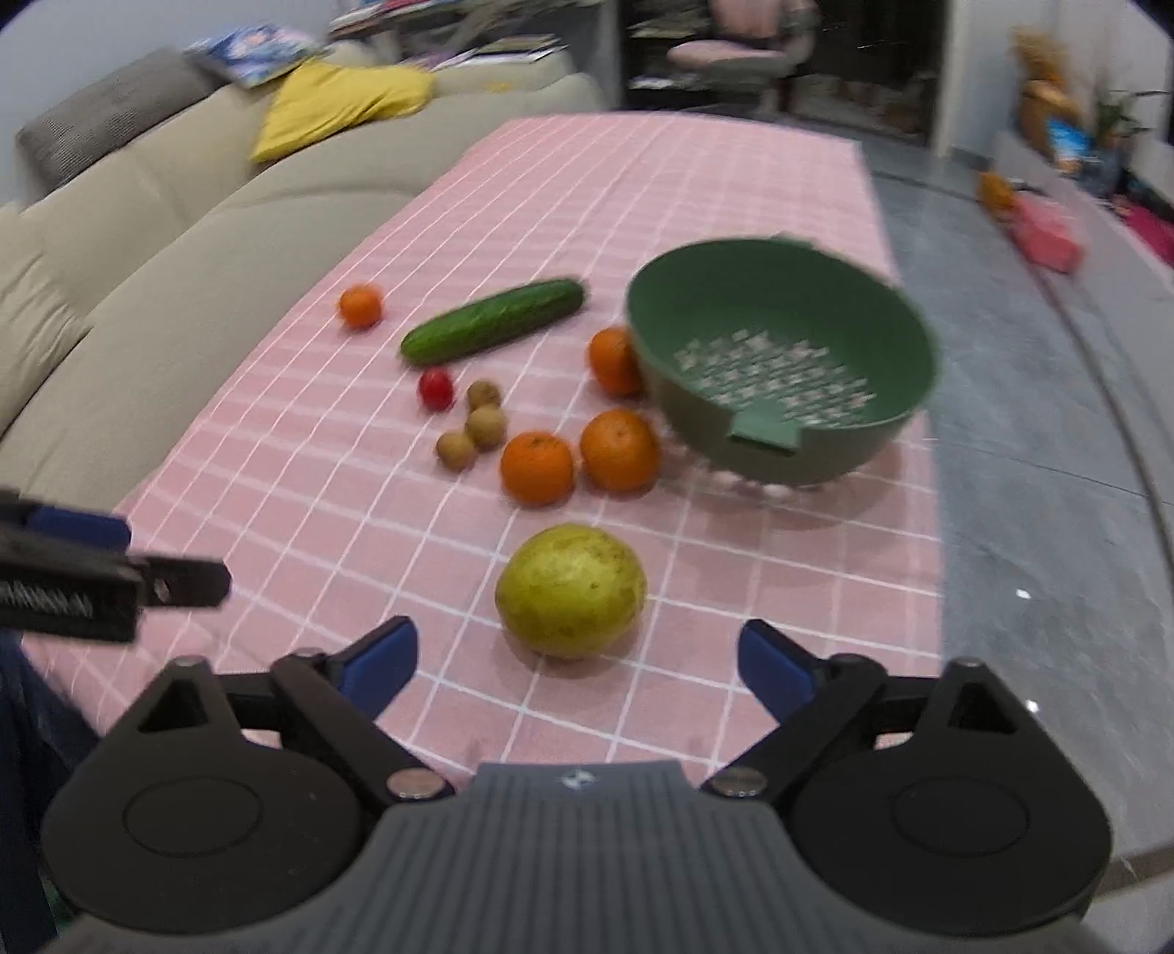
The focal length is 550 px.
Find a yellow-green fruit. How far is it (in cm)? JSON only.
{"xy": [572, 588], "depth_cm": 23.4}
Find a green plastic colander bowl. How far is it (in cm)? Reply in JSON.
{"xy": [784, 362], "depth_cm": 39.7}
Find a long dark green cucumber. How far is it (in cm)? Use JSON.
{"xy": [486, 323], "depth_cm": 41.3}
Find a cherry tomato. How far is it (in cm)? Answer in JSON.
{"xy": [438, 395], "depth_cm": 38.2}
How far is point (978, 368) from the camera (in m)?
0.982
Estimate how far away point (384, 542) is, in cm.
32.7
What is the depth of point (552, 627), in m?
0.237
